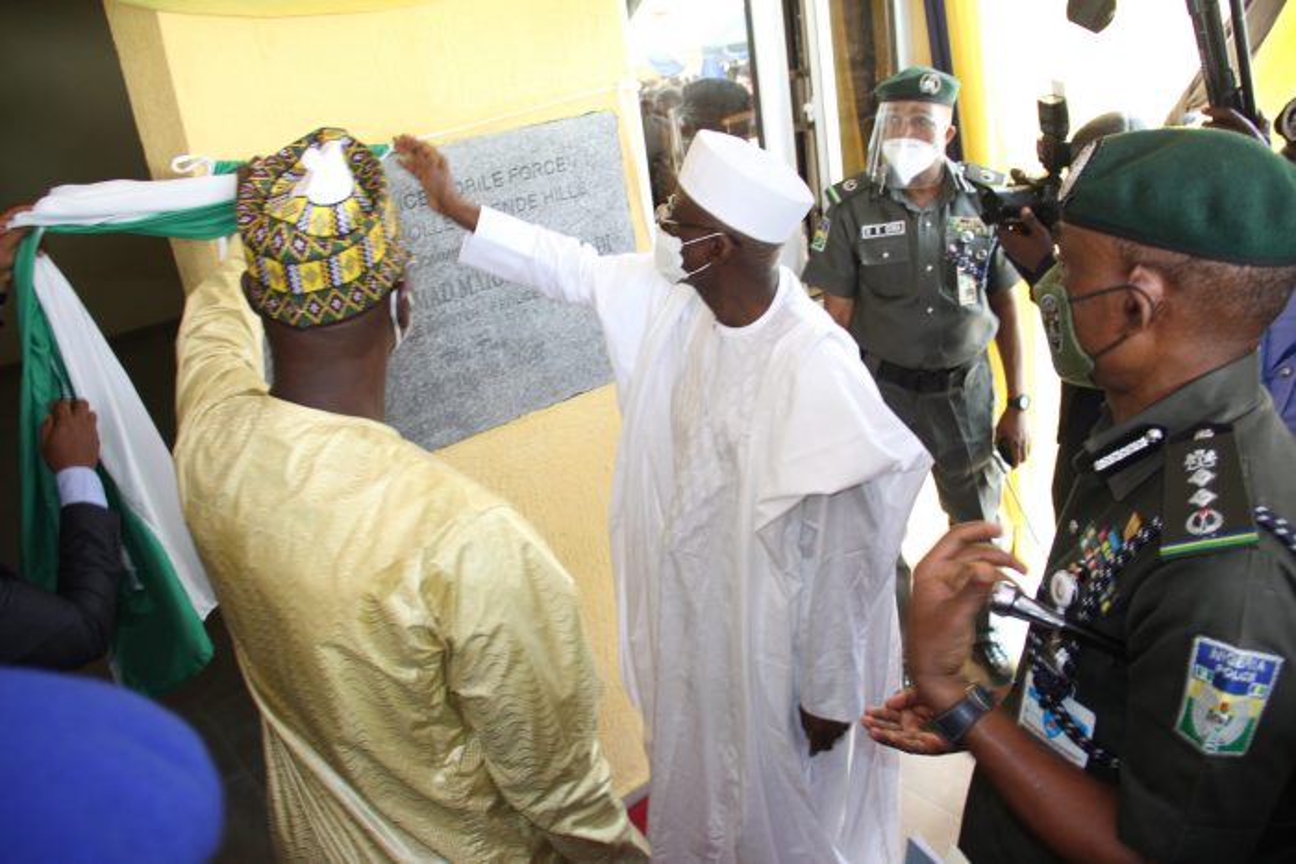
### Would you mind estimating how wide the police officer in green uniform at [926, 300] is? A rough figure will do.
0.4 m, roughly.

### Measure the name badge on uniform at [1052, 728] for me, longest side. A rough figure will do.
0.1 m, roughly.

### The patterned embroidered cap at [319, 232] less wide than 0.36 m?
Yes.

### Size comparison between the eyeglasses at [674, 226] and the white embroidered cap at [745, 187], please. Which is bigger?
The white embroidered cap, at its longest.

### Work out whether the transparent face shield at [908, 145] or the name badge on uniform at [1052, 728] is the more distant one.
The transparent face shield, I'd say.

